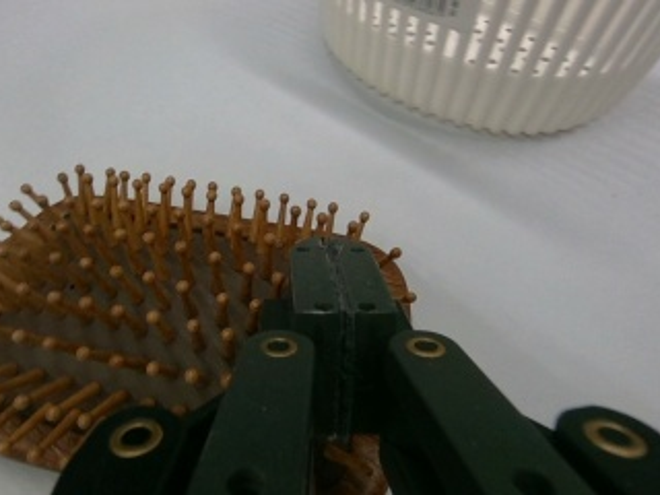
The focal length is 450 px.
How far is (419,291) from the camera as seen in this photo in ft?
0.490

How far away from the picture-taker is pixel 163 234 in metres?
0.127

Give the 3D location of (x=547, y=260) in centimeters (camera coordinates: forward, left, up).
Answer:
(15.9, -7.3, -0.5)

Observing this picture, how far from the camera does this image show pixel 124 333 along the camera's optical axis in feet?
0.344

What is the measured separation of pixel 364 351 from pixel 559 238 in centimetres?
11.4

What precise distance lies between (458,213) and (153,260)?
4.28 inches

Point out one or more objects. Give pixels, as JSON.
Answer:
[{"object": "hairbrush", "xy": [108, 310]}]

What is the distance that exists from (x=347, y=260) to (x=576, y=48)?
118mm

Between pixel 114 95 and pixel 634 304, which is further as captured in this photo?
pixel 114 95

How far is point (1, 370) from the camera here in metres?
0.091

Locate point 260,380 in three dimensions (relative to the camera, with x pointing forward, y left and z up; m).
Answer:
(0.063, 0.010, -0.019)

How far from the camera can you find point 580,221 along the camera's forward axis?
16.9 cm

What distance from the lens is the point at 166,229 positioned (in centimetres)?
12.8

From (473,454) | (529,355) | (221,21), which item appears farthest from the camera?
(221,21)

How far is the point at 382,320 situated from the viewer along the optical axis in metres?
0.080

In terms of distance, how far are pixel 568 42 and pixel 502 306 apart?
89 mm

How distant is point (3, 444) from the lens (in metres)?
0.084

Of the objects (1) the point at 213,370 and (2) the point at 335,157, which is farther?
(2) the point at 335,157
